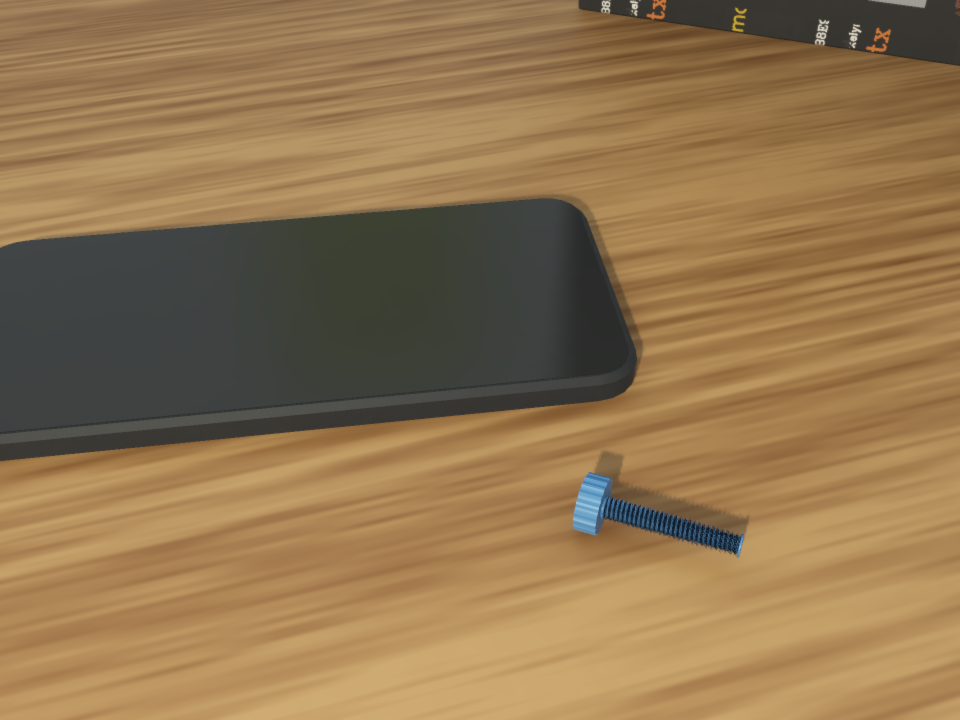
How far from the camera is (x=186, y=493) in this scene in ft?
0.758

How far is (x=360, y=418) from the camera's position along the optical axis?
0.796ft

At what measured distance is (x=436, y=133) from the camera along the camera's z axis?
0.346 m

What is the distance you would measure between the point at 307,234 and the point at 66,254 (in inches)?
2.46

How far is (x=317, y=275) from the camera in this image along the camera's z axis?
0.904ft

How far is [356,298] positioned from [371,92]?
0.410 feet

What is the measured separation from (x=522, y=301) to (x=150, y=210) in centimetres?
11.9

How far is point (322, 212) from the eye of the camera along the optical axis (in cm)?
31.2

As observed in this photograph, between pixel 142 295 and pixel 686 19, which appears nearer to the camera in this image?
pixel 142 295

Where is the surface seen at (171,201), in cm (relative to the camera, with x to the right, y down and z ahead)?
(-9.0, -4.6, 31.7)

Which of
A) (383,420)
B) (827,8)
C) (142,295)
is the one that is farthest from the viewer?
(827,8)

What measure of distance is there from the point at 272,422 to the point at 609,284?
0.091 meters

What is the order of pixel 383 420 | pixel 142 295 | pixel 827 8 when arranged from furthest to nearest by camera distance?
pixel 827 8 → pixel 142 295 → pixel 383 420

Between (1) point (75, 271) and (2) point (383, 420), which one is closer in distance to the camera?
(2) point (383, 420)

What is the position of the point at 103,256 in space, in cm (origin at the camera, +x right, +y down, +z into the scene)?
(-9.8, -2.7, 28.3)

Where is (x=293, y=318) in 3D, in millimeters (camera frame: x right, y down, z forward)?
(-45, -10, 262)

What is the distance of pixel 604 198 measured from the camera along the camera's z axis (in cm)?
31.6

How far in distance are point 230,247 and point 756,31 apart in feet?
0.721

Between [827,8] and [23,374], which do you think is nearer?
[23,374]

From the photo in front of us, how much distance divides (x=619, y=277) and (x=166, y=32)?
0.218 m

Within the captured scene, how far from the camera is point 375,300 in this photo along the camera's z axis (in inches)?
10.53

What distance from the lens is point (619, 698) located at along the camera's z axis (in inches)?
7.60

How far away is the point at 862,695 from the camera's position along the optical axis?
19.3 centimetres
